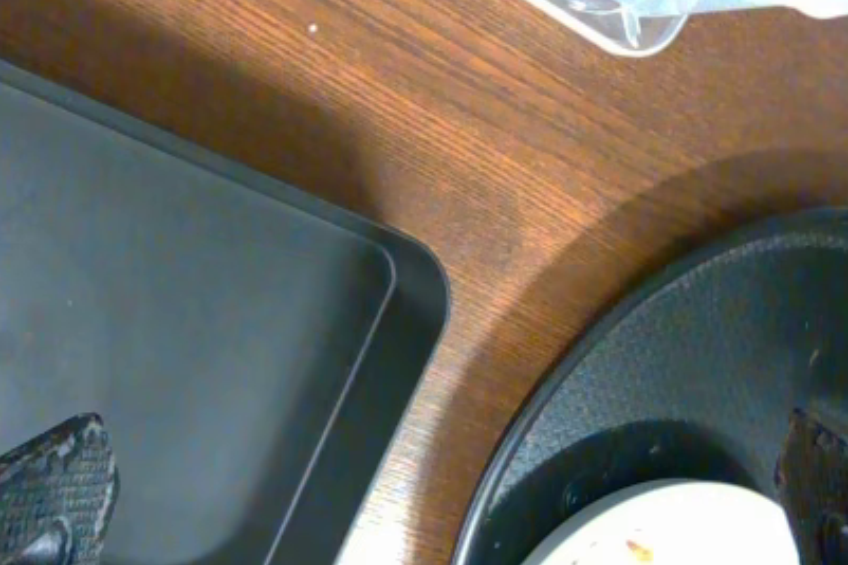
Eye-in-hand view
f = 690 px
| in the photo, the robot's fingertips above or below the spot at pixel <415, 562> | Above |
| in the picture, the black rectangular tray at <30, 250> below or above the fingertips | Above |
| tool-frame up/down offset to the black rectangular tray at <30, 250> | Down by 4.1 centimeters |
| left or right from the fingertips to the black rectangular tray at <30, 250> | Left |
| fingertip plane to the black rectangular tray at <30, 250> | 12.7 centimeters |
